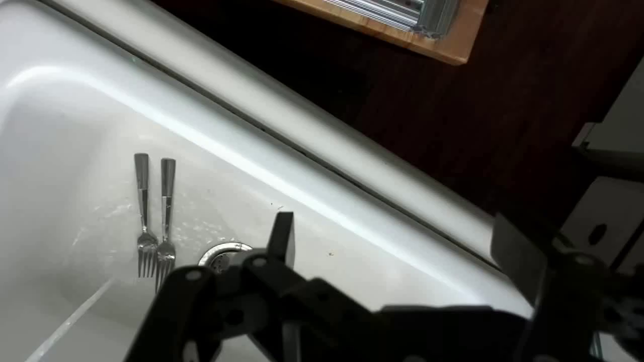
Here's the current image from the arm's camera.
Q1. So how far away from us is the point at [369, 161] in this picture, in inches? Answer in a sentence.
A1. Relative to the camera, the point at [369, 161] sits at a depth of 15.1 in.

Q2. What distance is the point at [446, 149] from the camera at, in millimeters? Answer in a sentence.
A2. From the lens, the point at [446, 149] is about 1451 mm away.

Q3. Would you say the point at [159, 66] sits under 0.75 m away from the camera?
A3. Yes.

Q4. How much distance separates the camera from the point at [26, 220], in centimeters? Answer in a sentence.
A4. Seen from the camera, the point at [26, 220] lies at a depth of 47.6 cm.

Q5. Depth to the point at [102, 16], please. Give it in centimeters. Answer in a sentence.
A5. Looking through the camera, the point at [102, 16] is about 32.7 cm away.

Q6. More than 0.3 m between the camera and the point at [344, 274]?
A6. Yes.

